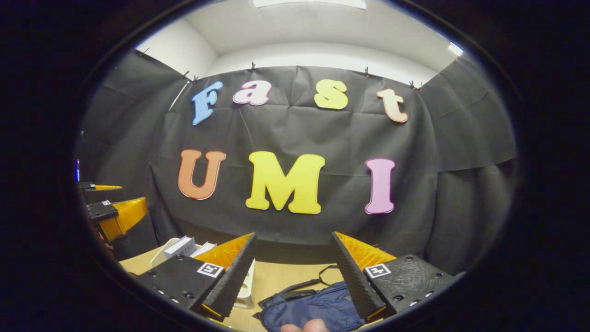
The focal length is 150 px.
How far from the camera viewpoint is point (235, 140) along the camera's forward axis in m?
0.722

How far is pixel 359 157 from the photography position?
0.679 meters

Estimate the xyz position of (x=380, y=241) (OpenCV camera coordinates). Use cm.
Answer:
(46.1, 36.5, 63.6)

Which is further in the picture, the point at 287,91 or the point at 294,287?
the point at 287,91

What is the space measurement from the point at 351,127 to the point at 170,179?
1.084 meters

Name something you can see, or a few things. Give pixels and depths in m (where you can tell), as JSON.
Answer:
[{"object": "rack", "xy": [247, 287], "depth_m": 0.326}, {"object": "table", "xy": [286, 279], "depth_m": 0.590}, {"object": "navy schoolbag", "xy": [308, 308]}]

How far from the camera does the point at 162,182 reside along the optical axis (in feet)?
2.305

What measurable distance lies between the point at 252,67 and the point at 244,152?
735mm

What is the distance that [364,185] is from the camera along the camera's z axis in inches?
25.90

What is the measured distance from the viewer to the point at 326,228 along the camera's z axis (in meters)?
0.656

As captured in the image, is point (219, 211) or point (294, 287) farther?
point (219, 211)

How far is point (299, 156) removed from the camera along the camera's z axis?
0.695 metres

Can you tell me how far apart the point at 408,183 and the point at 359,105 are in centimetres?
55.3

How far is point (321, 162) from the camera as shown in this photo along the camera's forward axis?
686 mm

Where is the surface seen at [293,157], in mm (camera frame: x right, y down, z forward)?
(5, -123, 697)

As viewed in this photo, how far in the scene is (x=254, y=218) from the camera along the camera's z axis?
2.266 ft

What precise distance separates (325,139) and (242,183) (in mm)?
466
